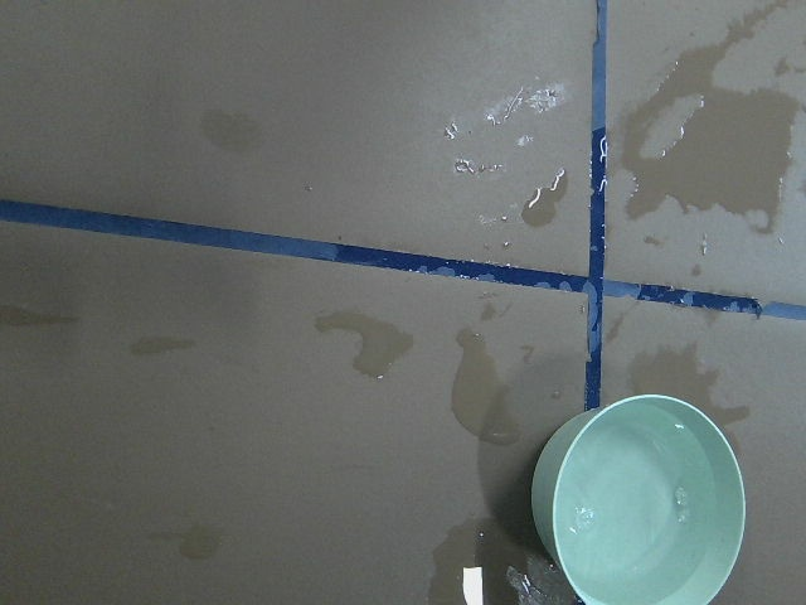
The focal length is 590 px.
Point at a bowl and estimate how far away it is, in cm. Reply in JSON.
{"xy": [639, 490], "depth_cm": 34.5}
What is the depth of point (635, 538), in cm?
34.1
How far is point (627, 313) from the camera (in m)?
0.365
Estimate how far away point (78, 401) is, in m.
0.276
